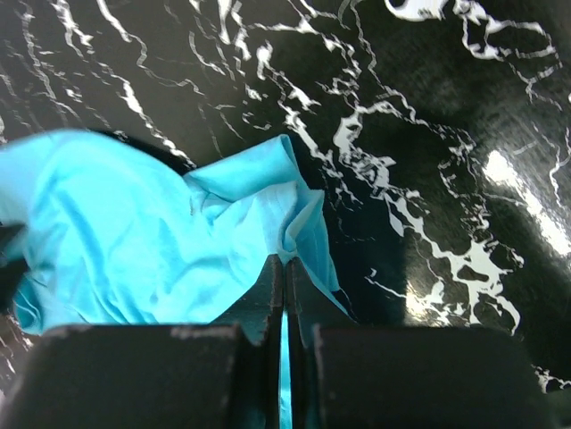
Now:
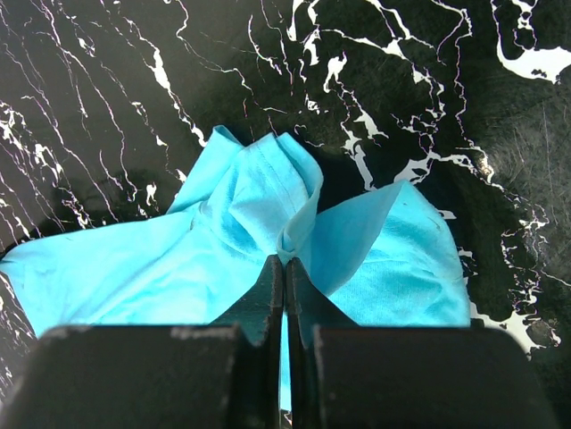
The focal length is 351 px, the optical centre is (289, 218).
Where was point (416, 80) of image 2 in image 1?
[329, 48]
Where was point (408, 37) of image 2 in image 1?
[314, 14]
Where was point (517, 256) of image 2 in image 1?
[458, 184]
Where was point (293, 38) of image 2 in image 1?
[227, 42]
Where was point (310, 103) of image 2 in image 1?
[250, 91]
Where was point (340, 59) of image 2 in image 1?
[265, 47]
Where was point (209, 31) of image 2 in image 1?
[162, 55]
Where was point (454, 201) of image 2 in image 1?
[389, 146]
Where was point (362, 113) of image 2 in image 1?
[294, 89]
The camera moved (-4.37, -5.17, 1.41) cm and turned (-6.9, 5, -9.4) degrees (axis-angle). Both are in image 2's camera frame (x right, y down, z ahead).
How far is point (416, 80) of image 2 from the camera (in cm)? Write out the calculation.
Match in image 1: (329, 48)
Lens distortion: small
Without the rotation = (329, 48) rotated by (6.9, -5, 9.4) degrees = (332, 2)
Shift in x = 332 − 416 = -84 px
Pixels from centre = 332 − 289 = 43 px
Depth = (focal length × move right − pixels from centre × move ahead) ÷ shift = (351 × (-4.37) − 43 × 1.41) ÷ (-84) = (-1533.87 − 60.63) ÷ (-84) = -1594.5 ÷ (-84) = 19.0 cm
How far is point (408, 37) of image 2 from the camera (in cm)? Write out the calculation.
Match in image 1: (314, 14)
Lens distortion: small
Without the rotation = (314, 14) rotated by (6.9, -5, 9.4) degrees = (323, -40)
Shift in x = 323 − 408 = -85 px
Pixels from centre = 323 − 289 = 34 px
Depth = (focal length × move right − pixels from centre × move ahead) ÷ shift = (351 × (-4.37) − 34 × 1.41) ÷ (-85) = (-1533.87 − 47.94) ÷ (-85) = -1581.81 ÷ (-85) = 18.6 cm
